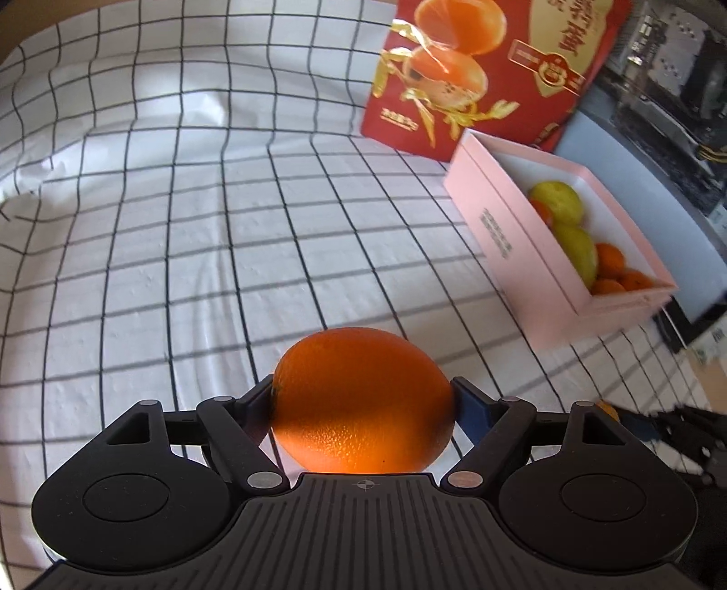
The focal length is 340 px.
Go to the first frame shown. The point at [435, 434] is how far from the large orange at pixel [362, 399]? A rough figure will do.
3 centimeters
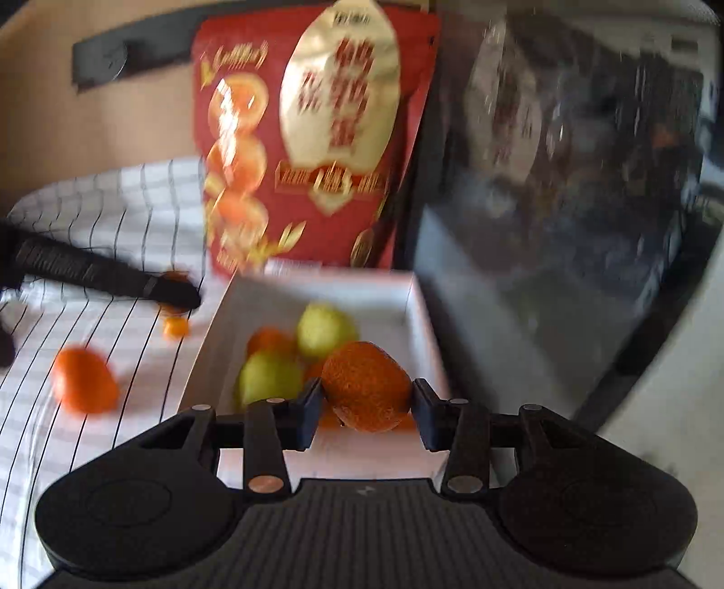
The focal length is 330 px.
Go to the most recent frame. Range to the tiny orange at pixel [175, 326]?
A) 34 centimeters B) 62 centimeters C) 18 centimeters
A)
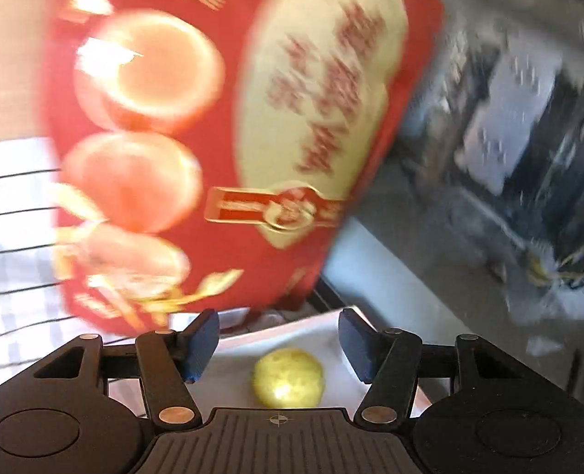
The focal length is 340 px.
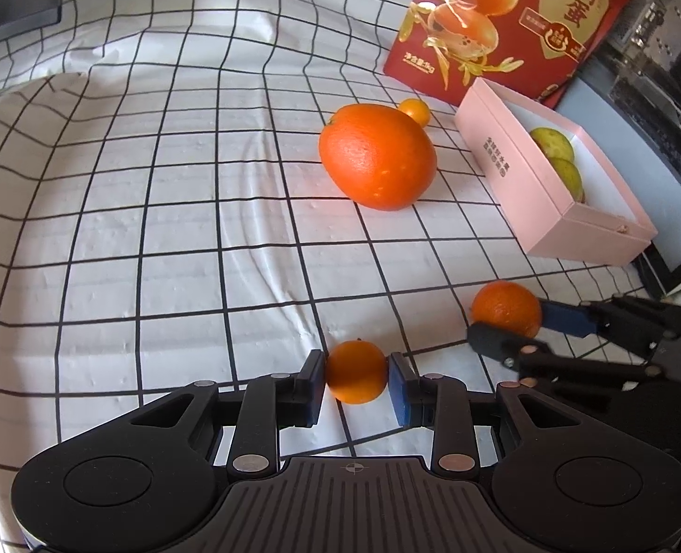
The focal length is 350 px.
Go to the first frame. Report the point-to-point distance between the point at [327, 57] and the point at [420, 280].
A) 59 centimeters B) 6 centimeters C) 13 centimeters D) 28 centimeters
D)
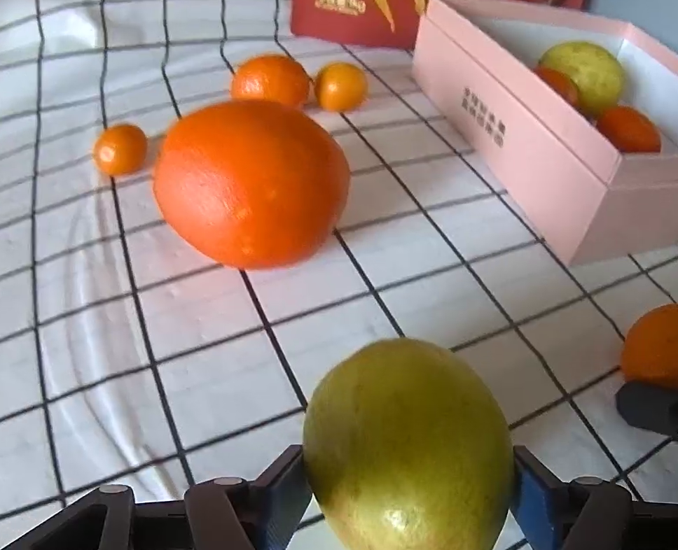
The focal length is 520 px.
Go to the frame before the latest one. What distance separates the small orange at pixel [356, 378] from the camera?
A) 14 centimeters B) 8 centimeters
A)
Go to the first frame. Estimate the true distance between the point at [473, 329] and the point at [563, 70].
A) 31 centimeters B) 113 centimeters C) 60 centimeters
A)
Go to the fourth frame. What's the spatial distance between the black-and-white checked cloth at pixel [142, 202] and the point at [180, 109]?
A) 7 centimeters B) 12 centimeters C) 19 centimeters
B)
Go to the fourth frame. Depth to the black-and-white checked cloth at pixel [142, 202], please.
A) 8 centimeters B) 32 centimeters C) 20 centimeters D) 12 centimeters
C)
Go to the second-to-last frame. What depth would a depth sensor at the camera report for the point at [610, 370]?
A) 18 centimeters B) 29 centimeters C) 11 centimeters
C)
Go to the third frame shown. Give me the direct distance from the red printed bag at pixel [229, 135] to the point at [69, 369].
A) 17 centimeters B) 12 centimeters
A)
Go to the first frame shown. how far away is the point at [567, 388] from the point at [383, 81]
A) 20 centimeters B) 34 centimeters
B)
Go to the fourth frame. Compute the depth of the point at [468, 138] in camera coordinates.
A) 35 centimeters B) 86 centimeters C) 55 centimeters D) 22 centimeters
A)
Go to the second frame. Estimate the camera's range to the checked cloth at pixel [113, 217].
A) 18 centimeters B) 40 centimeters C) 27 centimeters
B)
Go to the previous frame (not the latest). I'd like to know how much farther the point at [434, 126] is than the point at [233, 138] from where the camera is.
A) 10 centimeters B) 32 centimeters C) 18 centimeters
A)
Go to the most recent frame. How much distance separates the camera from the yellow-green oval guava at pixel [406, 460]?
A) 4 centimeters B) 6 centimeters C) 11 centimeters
C)
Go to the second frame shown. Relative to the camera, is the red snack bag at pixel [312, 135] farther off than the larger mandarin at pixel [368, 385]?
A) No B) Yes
B)
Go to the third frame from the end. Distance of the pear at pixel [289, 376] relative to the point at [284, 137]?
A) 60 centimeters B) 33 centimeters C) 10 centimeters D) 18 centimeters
D)
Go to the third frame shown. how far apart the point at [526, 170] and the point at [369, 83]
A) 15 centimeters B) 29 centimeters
A)
